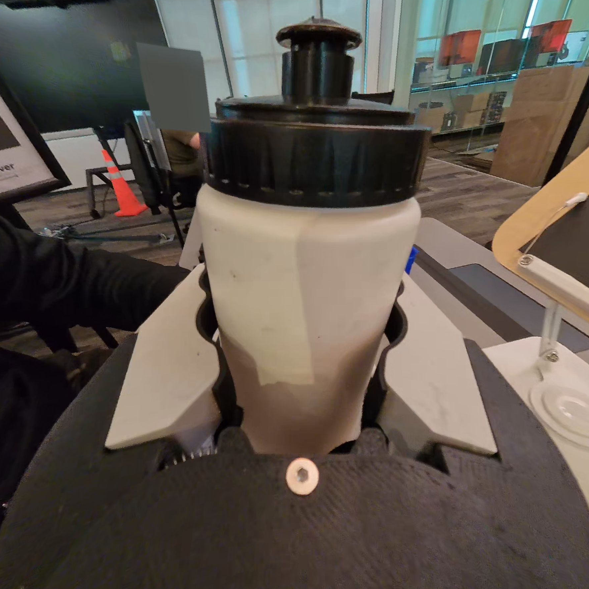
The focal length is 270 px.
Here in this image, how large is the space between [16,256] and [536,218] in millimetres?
631

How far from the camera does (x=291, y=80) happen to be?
0.066m

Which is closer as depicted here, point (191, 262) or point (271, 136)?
point (271, 136)

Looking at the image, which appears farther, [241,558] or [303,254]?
[303,254]

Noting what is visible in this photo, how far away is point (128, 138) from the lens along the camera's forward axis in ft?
6.378

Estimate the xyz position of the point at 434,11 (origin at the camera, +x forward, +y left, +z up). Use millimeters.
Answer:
(3795, -2030, 4120)

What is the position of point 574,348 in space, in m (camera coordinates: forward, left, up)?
(0.391, -0.421, -0.081)

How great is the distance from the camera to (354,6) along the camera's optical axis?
12.976ft

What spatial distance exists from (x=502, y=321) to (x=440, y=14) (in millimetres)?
5637

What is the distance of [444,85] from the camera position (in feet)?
13.675

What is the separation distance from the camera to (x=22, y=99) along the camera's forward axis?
278.5 cm

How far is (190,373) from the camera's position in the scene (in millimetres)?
75

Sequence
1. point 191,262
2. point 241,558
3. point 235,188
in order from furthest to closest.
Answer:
point 191,262
point 235,188
point 241,558

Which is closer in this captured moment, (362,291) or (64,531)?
(64,531)

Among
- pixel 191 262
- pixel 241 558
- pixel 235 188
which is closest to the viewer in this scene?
pixel 241 558

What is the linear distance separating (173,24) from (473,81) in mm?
4528

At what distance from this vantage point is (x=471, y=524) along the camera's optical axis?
0.142 feet

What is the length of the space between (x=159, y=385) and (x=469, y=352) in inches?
3.53

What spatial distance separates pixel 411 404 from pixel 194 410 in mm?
53

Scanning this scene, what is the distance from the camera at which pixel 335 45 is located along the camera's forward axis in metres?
0.061

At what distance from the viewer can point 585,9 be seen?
3596 mm

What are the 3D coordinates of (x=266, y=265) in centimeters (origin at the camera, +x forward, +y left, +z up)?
(6.6, 0.7, 0.7)

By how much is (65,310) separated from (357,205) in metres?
0.469
